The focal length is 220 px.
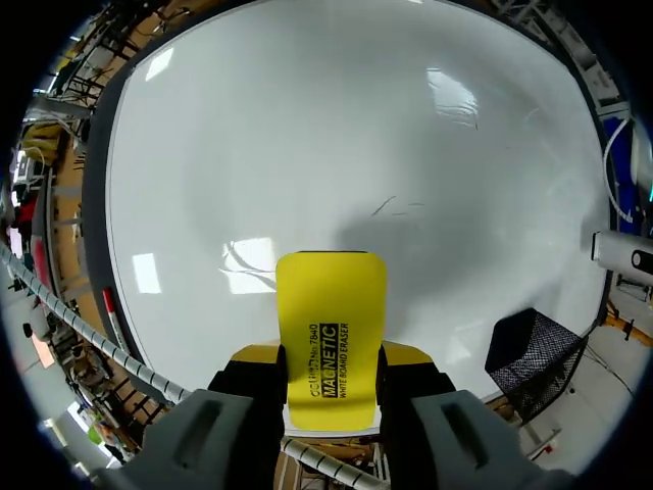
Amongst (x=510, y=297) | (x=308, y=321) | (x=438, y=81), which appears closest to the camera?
(x=308, y=321)

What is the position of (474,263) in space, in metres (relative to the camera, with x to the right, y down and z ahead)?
(0.128, 0.012, 0.161)

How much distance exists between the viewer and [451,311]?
6.65 inches

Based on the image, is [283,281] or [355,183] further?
[355,183]

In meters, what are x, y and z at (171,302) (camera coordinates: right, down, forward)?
(-0.172, 0.057, 0.180)

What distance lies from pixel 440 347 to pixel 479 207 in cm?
13.6

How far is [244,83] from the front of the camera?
0.472ft

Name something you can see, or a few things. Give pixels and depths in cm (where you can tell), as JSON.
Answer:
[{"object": "large glossy white whiteboard", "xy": [307, 134], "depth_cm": 15.1}, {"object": "flat yellow rectangular whiteboard eraser", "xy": [329, 342], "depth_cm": 8.6}, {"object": "black wire-mesh pen holder", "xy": [533, 352]}]

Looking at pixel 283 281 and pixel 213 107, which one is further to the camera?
pixel 213 107

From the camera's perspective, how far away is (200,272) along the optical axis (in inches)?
6.79

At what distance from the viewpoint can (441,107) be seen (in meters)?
0.141

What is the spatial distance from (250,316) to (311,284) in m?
0.120

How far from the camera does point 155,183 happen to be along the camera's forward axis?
161 mm

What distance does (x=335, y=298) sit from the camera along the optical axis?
87 mm

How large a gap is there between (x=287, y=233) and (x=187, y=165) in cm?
12.1

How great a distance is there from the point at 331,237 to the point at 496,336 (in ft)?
0.667

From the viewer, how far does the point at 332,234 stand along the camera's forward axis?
0.163m

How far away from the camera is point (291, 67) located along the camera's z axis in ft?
0.462
